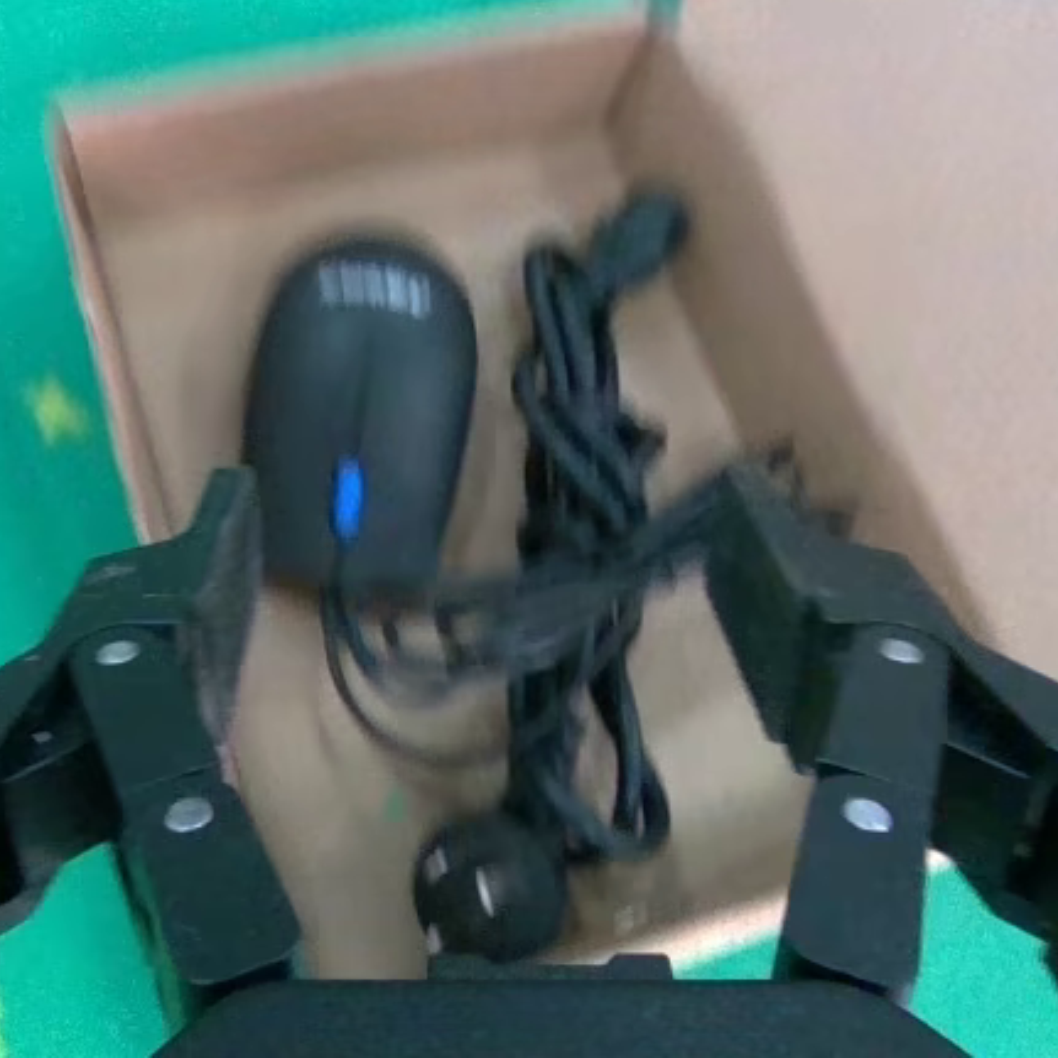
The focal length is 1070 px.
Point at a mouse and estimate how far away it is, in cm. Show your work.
Pixel: (362, 364)
Edge pixels: (334, 584), (381, 239)
Span in the image = √((381 - 334)² + (584 - 239)²) = 348 px
True span ≈ 9.9 cm
Distance from the camera = focal length · true span / span in the image = 1070 · 9.9 / 348 = 30.4 cm
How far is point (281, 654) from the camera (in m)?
0.31
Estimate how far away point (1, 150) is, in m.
0.35
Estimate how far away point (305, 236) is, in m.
0.35
